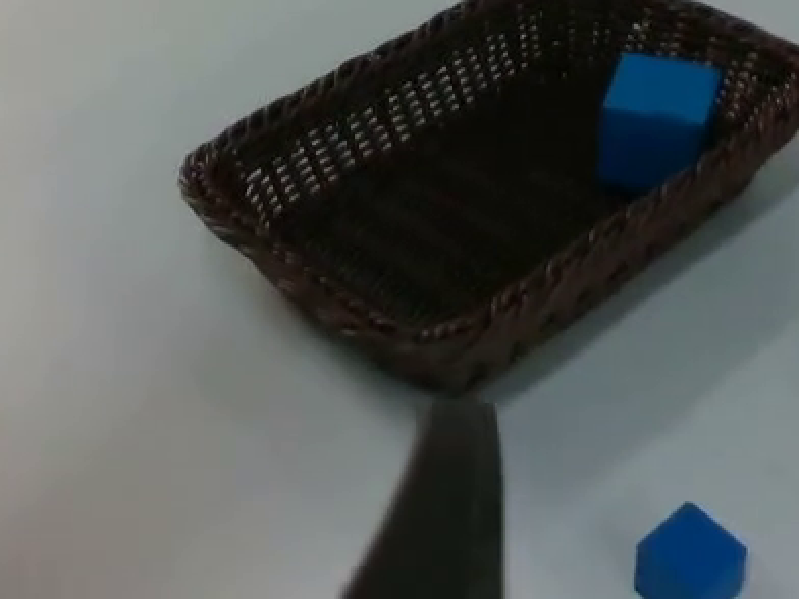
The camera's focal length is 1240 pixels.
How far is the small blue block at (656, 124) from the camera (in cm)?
61.4
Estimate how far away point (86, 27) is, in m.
0.841
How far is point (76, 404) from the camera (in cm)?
57.8
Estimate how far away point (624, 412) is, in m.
0.561
